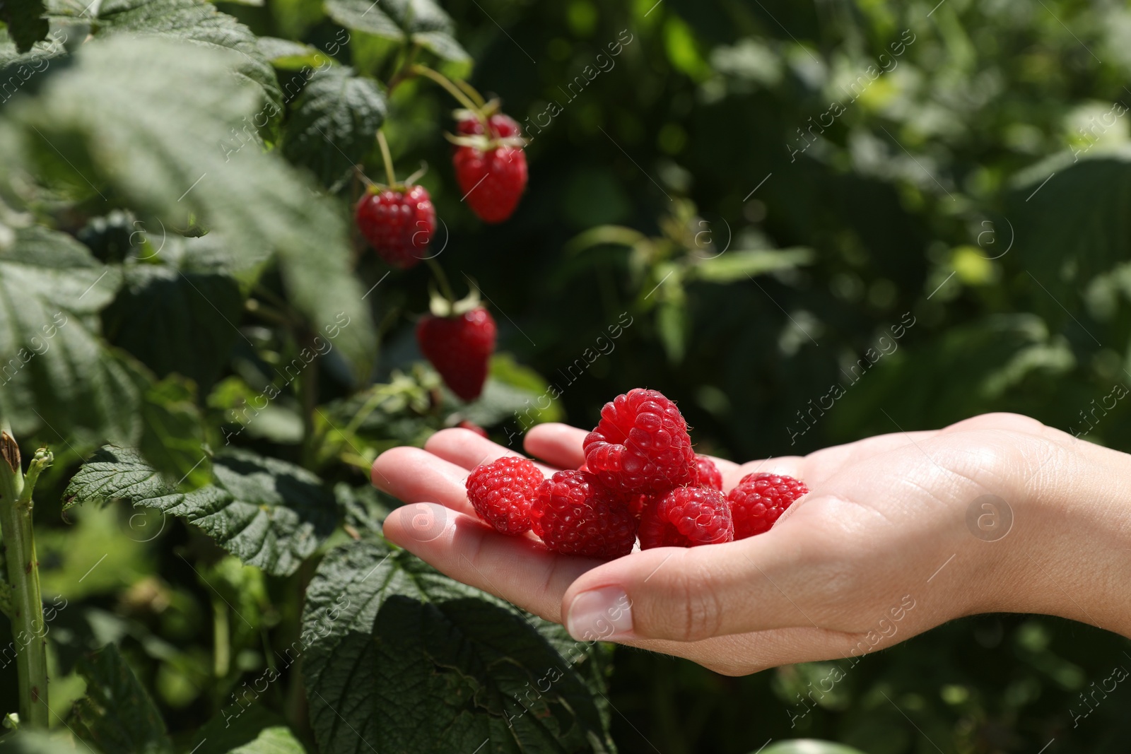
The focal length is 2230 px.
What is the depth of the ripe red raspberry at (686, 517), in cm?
50.8
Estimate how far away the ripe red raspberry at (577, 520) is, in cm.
50.6
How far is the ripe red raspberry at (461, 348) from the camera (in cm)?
53.6
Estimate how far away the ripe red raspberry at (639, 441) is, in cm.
52.1
